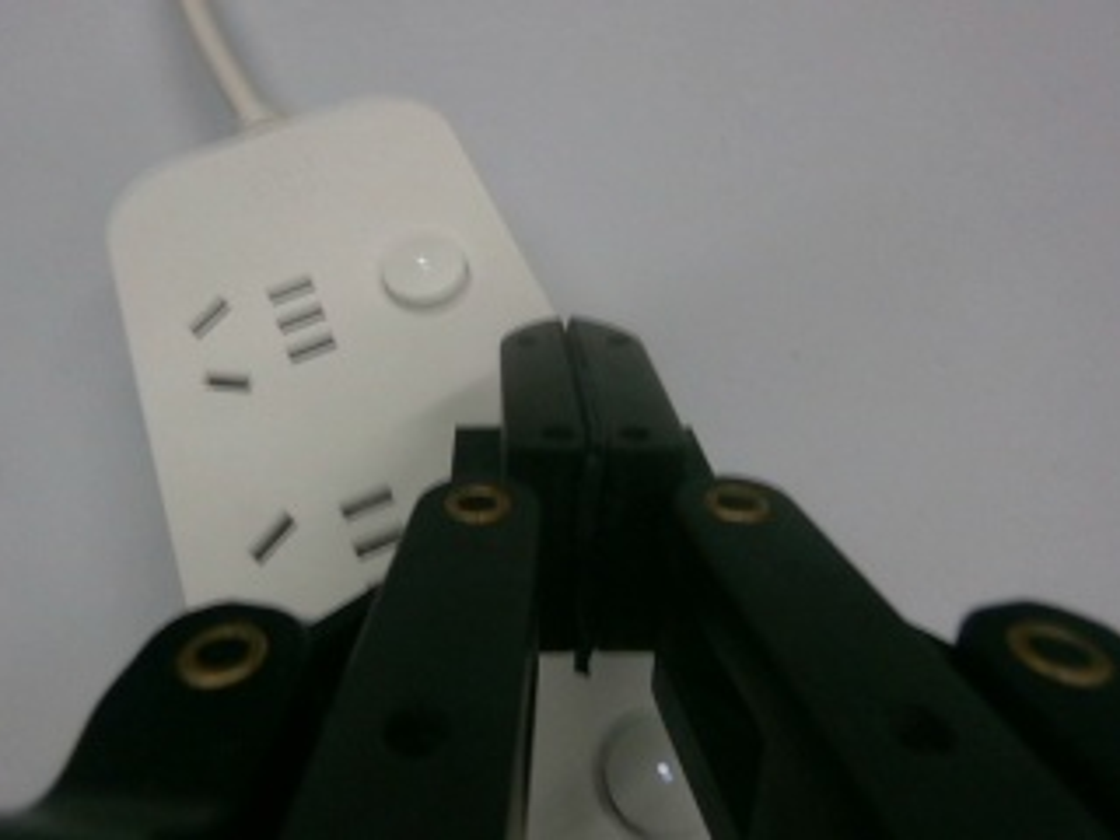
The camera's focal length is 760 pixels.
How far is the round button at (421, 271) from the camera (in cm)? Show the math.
Real size ≈ 1.4 cm
Opposite edges: (383, 271), (467, 271)
Apparent size = 467 - 383 = 84 px
Distance from the camera = focal length * real size / apparent size = 760 * 1.4 / 84 = 12.7 cm
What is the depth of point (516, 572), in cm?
6.7
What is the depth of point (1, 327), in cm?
17.2
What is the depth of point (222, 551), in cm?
10.8
